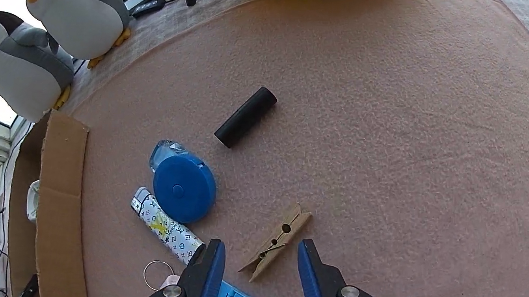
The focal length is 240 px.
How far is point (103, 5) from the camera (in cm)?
23.5
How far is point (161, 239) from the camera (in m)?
0.176
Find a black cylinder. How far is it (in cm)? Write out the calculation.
Pixel: (243, 119)
Endpoints: (221, 141), (270, 92)
Apparent span = √((270 − 221)² + (141 − 92)²) = 69 px
Real span ≈ 5.1 cm
Distance from the camera = focal length × real span ÷ apparent span = 240 × 5.1 ÷ 69 = 17.7 cm
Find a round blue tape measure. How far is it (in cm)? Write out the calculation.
Pixel: (183, 182)
Endpoints: (169, 157), (200, 218)
Apparent span = √((200 − 169)² + (218 − 157)²) = 68 px
Real span ≈ 4.9 cm
Distance from the camera = focal length × real span ÷ apparent span = 240 × 4.9 ÷ 68 = 17.3 cm
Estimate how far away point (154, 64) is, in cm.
24.8
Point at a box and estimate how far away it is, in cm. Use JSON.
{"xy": [54, 226], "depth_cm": 18.5}
